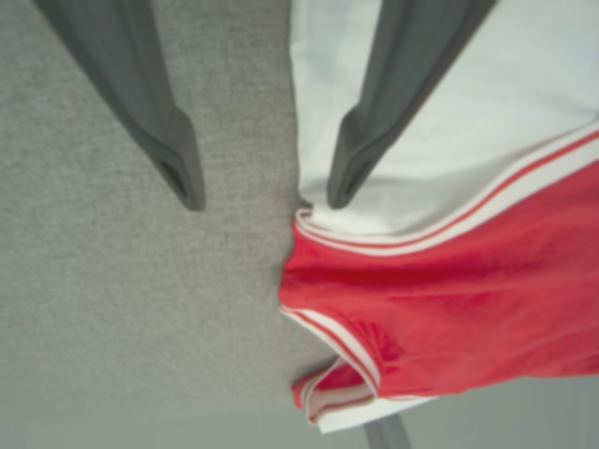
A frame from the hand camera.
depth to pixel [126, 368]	21.6 centimeters
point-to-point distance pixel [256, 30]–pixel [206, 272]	11.5 centimeters
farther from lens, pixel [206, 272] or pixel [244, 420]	pixel [244, 420]
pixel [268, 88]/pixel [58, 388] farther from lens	pixel [58, 388]
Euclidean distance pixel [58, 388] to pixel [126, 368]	7.4 centimeters
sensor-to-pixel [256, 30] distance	10.3 centimeters
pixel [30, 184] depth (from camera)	12.1 centimeters
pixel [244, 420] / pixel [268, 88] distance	60.6 centimeters
